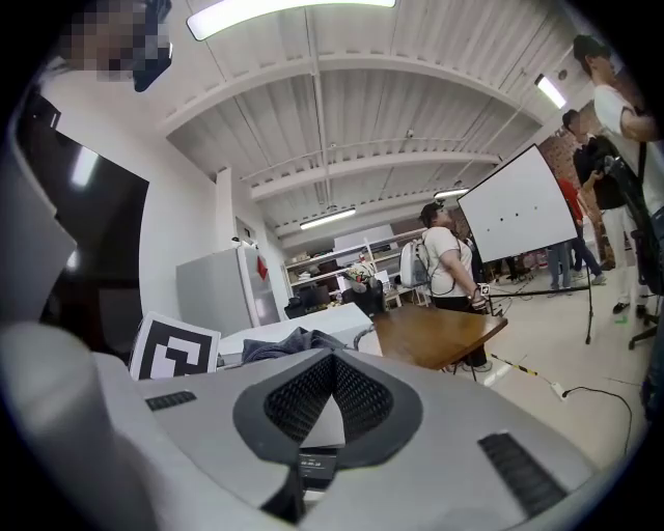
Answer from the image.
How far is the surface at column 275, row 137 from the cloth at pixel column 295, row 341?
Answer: 2.19 metres
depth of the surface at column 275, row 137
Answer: Estimated at 1.48 metres.
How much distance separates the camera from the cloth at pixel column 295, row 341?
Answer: It's 0.18 metres away.
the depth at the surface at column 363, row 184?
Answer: Close to 2.99 metres.
